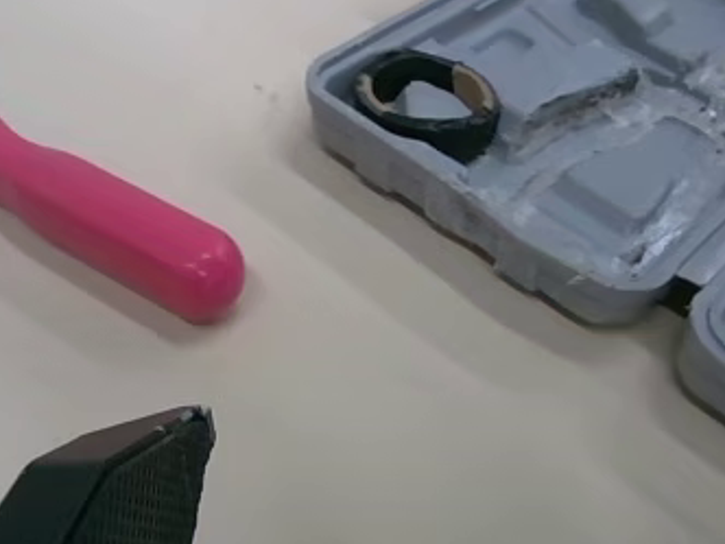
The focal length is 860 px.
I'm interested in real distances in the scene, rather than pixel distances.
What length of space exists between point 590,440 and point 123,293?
0.401ft

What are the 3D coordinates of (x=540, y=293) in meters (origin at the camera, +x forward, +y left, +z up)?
(0.230, -0.048, -0.006)

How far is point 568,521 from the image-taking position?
185 millimetres

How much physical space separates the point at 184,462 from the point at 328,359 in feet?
0.403

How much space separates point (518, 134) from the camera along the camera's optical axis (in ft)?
0.850

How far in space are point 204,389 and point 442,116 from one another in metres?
0.111

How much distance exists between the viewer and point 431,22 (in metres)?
0.289

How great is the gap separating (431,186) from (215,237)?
5.8cm

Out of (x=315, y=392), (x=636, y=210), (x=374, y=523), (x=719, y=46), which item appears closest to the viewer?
(x=374, y=523)

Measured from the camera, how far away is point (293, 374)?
0.211 meters

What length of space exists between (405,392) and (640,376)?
0.061 m

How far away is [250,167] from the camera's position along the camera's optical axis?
26.3 centimetres

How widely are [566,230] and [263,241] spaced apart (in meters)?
0.083

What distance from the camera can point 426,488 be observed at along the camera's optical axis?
190 millimetres

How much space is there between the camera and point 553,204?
0.793ft

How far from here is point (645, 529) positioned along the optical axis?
185 mm

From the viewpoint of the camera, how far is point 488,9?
11.88 inches

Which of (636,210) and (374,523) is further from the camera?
(636,210)

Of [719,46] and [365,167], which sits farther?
[719,46]

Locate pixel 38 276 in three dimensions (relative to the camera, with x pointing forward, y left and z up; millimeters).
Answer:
(228, 83, -2)

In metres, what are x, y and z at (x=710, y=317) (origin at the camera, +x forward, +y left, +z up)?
(0.197, -0.082, -0.011)

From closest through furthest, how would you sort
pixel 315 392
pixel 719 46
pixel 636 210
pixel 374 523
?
pixel 374 523 < pixel 315 392 < pixel 636 210 < pixel 719 46

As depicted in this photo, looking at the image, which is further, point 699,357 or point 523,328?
point 523,328
